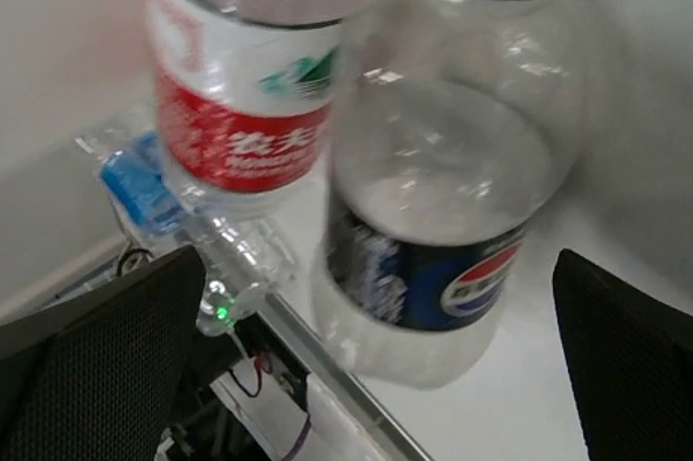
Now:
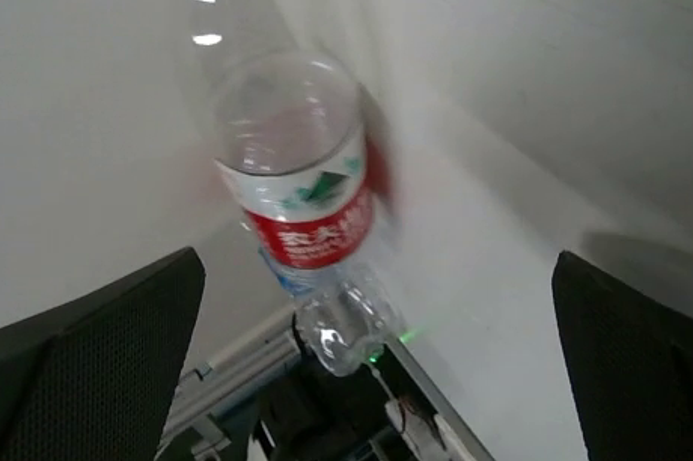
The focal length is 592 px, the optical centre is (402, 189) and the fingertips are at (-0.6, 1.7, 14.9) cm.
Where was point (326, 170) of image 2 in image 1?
[341, 43]
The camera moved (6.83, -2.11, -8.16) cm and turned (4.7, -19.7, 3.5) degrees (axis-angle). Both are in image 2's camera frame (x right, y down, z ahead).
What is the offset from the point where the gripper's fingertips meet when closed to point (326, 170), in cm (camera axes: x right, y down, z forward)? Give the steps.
Match in image 1: (341, 43)
Lens distortion: small
Corrected for the turn = (341, 43) rotated by (-4.7, 19.7, -3.5) degrees = (539, 89)
Disparity in x = 539 - 326 = 213 px
Pixels from centre = 539 - 402 = 137 px
Depth = (focal length * move right - pixels from centre * move ahead) / disparity = (592 * 6.83 - 137 * (-8.16)) / 213 = (4043.36 - (-1117.92)) / 213 = 5161.28 / 213 = 24.2 cm
Right of the camera = (x - centre x) * depth / focal length = (326 - 402) * 24.2 / 592 = -3.1 cm
Down from the camera = (y - centre y) * depth / focal length = (170 - 189) * 24.2 / 592 = -0.8 cm
Offset = (right, down, depth) - fingertips = (-3.1, -0.8, 24.2) - (-0.6, 1.7, 14.9) = (-2.5, -2.5, 9.3) cm
Between the fingers? no
